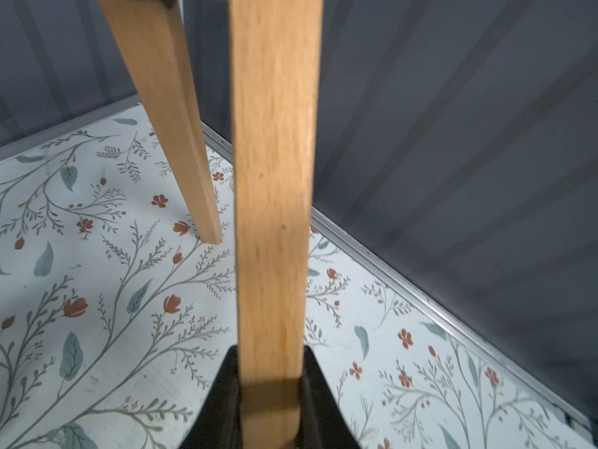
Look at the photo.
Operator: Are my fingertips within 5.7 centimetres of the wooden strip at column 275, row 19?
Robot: no
